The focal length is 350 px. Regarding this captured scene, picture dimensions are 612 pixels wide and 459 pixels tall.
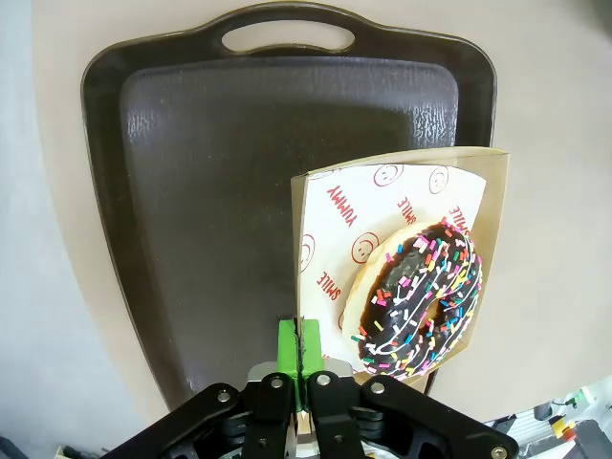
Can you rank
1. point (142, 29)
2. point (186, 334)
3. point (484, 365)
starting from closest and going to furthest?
point (142, 29) → point (186, 334) → point (484, 365)

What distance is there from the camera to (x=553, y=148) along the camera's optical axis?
0.815 ft

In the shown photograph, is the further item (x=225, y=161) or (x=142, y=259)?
(x=142, y=259)

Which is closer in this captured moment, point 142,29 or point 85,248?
point 142,29

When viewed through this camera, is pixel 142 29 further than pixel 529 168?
No

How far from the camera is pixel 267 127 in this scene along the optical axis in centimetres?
23.4

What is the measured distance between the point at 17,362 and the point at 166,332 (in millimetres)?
2175

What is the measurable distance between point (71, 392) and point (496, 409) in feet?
7.245

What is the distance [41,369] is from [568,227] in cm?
237.9

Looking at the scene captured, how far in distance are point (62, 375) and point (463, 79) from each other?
7.309ft

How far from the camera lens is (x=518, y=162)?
0.833ft

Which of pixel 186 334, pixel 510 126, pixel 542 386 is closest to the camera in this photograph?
pixel 510 126

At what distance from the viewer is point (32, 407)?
172.5cm

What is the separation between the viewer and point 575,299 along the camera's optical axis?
332 mm

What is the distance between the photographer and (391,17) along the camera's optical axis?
20.5 cm

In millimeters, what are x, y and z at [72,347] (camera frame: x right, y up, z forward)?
(-1209, -591, 1445)

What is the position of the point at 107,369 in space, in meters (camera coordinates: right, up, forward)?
(-1.035, -0.711, 1.514)

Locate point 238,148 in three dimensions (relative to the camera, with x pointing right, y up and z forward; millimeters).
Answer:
(-48, 61, 240)

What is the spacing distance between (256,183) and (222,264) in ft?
0.248

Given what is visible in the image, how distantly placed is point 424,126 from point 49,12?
1.036 feet

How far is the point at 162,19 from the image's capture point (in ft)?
0.648

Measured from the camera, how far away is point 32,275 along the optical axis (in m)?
1.250

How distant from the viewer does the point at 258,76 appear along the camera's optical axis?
21.9cm
